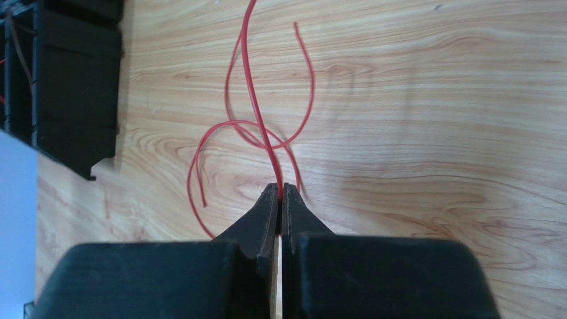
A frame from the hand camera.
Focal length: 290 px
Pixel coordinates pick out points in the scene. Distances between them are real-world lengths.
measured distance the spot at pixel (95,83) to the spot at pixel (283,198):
297 mm
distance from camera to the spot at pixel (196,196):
249 mm
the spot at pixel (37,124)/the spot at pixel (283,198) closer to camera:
the spot at pixel (283,198)
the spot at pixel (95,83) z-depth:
310 mm
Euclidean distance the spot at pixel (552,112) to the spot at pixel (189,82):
238 mm
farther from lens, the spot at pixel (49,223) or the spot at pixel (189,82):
the spot at pixel (49,223)
